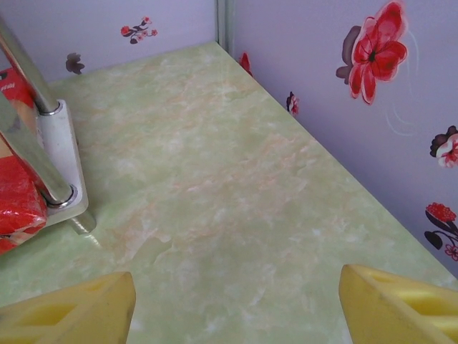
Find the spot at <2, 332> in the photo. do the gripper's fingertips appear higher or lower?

higher

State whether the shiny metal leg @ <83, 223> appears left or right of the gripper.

left

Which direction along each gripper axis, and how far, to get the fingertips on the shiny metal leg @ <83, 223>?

left by 17.3cm, down by 11.6cm, forward by 19.7cm

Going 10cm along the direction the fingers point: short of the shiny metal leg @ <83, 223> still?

yes

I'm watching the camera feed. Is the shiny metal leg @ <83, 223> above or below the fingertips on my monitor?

above

